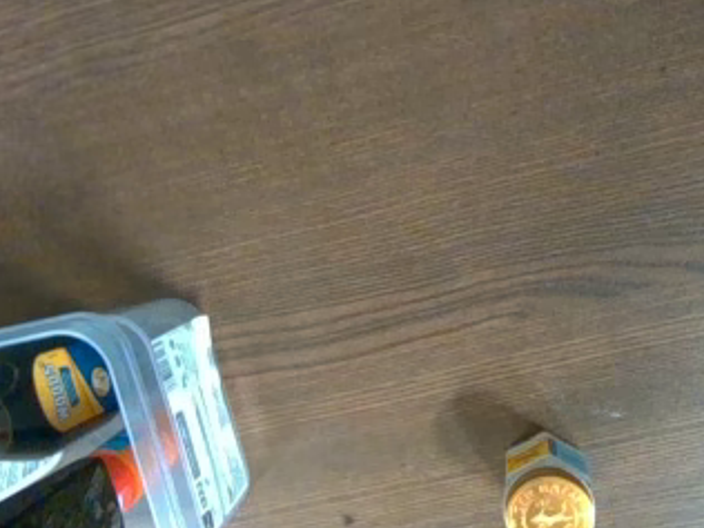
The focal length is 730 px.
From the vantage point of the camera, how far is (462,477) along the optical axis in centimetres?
36.9

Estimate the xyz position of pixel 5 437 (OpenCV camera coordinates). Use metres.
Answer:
(-0.137, 0.069, 0.318)

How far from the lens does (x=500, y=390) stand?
1.176 ft

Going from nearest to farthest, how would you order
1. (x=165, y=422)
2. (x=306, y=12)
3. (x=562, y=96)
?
(x=165, y=422) → (x=562, y=96) → (x=306, y=12)

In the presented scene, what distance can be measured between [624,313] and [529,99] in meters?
0.114

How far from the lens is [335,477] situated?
38.3 centimetres

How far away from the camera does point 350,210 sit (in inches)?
14.24

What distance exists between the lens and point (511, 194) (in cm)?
34.4

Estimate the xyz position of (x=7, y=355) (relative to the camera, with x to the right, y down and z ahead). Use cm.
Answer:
(-14.6, 3.9, 33.8)

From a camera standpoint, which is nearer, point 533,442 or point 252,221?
point 533,442

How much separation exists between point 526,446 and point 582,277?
0.285 ft

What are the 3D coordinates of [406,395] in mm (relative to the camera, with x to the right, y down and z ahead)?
(29, 66, 369)

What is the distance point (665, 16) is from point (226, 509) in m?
0.313

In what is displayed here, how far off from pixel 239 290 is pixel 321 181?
7.0 centimetres

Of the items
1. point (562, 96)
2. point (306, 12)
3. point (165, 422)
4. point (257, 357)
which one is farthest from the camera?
point (257, 357)

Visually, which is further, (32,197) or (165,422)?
(32,197)

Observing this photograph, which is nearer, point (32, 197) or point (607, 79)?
point (607, 79)

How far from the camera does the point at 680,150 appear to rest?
1.061 feet

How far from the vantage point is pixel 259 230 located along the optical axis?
37.3 centimetres

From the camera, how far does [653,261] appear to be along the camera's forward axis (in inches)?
13.12

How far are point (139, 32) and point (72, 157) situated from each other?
0.072 m

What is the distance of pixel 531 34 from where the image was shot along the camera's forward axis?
1.087ft

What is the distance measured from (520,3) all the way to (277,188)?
14.9 cm
